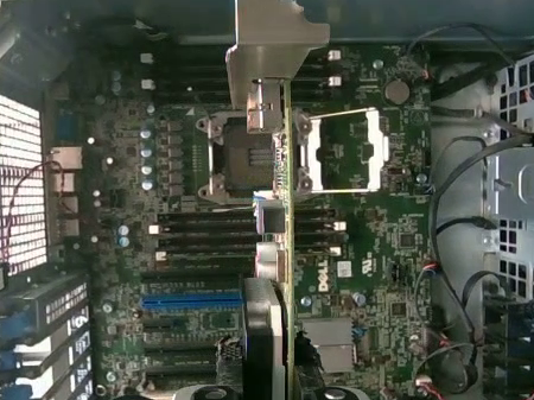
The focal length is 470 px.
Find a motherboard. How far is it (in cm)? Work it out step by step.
Position in the image: (166, 222)
Edges: (63, 223), (425, 219)
Size in the image = sqrt((425 - 63)^2 + (223 - 219)^2) = 362 px
Physical size: about 29.5 cm
Depth = focal length * physical size / size in the image = 470 * 29.5 / 362 = 38.3 cm
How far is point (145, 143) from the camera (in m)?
0.380
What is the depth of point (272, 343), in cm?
13.5
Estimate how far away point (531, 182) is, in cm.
31.1
